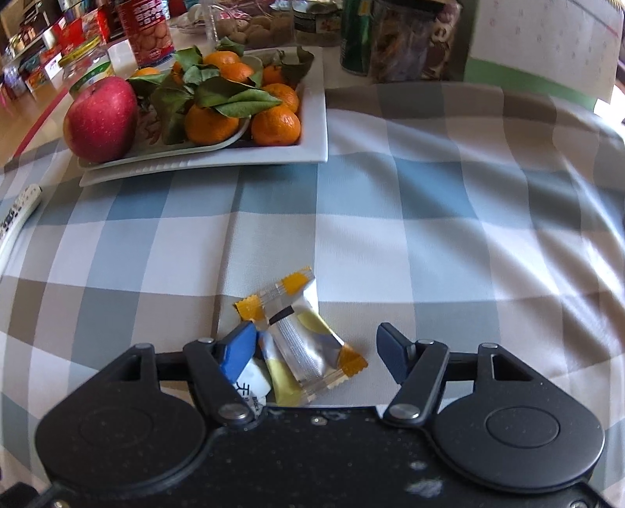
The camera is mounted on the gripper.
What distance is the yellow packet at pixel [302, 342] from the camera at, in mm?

151 millimetres.

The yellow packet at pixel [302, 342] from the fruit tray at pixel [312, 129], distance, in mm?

164 millimetres.

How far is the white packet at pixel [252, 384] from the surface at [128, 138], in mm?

222 millimetres.

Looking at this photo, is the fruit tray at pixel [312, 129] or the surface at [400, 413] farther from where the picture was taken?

The fruit tray at pixel [312, 129].

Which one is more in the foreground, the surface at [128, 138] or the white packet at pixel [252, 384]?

The white packet at pixel [252, 384].

